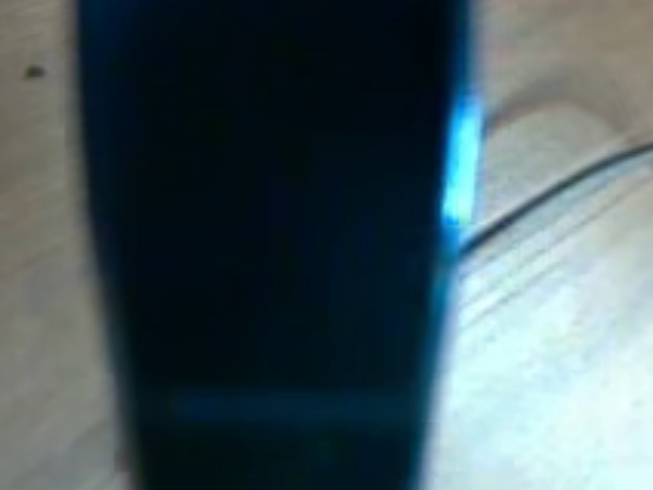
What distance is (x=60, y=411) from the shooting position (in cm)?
22.8

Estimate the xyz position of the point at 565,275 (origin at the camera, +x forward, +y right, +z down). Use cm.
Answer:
(36.3, 8.5, 1.0)

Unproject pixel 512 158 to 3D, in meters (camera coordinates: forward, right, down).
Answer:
(0.322, 0.060, -0.028)

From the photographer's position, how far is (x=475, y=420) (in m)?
0.346

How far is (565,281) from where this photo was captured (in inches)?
14.32

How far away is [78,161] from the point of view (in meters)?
0.213

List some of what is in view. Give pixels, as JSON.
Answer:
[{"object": "phone", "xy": [272, 112]}]

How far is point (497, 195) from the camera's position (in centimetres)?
32.2

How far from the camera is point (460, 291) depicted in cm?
32.0

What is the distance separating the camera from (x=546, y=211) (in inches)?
13.49

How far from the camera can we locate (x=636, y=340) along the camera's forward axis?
414 millimetres
